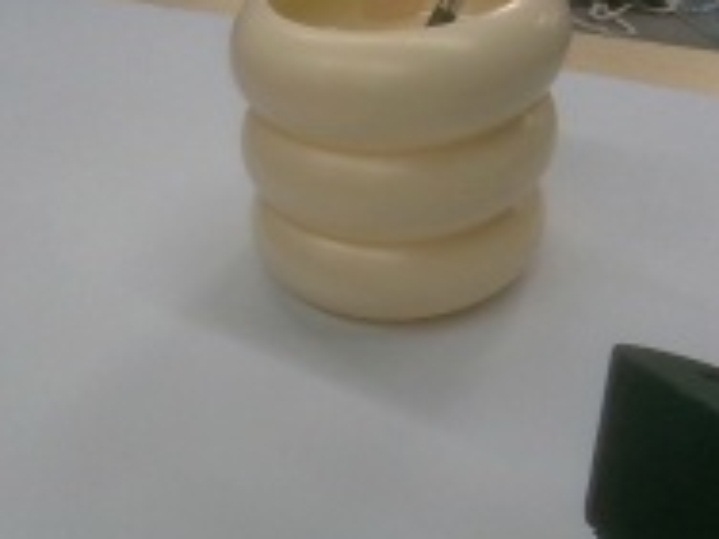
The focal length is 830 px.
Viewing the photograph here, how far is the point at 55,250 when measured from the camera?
33.2cm

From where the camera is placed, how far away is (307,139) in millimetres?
258

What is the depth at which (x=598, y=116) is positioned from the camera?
405mm

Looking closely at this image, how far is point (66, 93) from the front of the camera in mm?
450

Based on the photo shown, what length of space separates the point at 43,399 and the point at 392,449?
11.6cm

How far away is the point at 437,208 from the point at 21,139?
0.823ft

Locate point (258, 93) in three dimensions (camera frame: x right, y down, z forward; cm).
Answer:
(-3.2, -5.4, 25.7)

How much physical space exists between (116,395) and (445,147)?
0.13 metres

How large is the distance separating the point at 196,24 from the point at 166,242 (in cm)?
23.2

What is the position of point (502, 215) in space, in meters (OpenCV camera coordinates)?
(0.044, -0.016, 0.279)

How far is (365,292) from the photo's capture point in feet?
0.92

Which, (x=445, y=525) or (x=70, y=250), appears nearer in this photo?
(x=445, y=525)

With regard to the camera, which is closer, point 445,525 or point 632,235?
point 445,525

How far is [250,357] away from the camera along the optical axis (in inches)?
11.00

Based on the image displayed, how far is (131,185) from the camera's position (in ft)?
1.21

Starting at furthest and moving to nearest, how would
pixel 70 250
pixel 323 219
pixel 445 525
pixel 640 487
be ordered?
1. pixel 70 250
2. pixel 323 219
3. pixel 445 525
4. pixel 640 487

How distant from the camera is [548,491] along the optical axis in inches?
9.32

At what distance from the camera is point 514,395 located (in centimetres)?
26.6

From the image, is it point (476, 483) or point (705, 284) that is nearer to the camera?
point (476, 483)

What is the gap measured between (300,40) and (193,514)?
0.456 feet

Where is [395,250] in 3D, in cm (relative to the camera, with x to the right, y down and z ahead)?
(1.0, -0.6, 27.3)

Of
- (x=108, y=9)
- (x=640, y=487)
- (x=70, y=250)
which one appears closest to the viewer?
(x=640, y=487)

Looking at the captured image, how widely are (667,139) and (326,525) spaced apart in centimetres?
24.4
